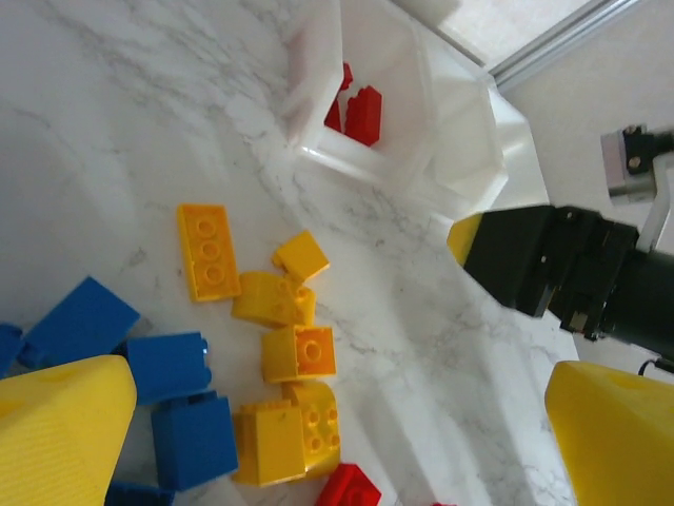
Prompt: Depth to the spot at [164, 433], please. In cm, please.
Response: 21.0

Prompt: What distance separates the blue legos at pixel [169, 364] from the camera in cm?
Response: 21.0

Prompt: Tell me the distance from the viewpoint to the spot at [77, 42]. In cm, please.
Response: 26.6

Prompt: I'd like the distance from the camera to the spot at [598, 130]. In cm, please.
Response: 69.3

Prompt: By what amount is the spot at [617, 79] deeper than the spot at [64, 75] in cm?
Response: 42.7

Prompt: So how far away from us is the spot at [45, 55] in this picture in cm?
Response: 25.0

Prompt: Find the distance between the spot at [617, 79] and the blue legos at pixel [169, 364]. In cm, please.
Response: 80.6

